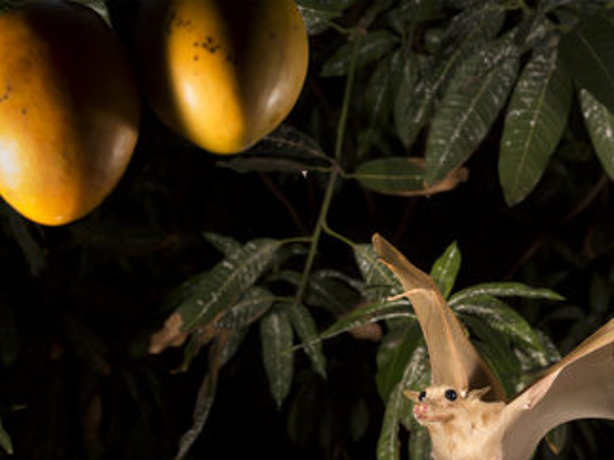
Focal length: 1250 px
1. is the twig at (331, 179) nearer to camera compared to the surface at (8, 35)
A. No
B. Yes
A
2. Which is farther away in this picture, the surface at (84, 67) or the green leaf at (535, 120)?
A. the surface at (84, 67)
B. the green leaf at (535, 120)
B
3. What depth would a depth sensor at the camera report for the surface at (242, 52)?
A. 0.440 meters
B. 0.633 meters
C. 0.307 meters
B
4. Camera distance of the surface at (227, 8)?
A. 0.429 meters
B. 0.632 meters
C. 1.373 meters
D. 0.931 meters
B
